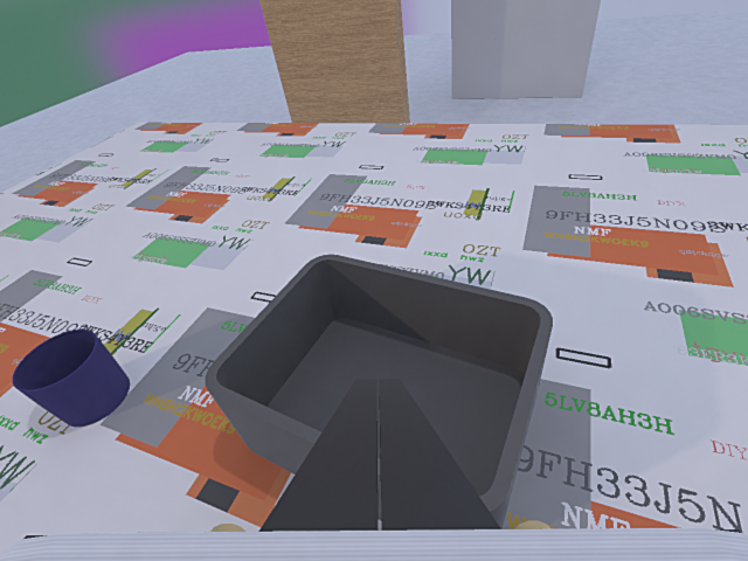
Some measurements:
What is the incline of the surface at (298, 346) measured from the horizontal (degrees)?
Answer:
90°
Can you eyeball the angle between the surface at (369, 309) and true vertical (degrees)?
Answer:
0°
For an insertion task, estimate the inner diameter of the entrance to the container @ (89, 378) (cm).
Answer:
4 centimeters
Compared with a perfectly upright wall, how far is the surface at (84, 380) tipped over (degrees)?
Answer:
2°
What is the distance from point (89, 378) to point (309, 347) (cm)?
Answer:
11 centimeters
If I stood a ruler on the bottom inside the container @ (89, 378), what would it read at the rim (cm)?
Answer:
3 centimeters
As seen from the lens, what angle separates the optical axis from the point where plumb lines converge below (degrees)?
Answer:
49°
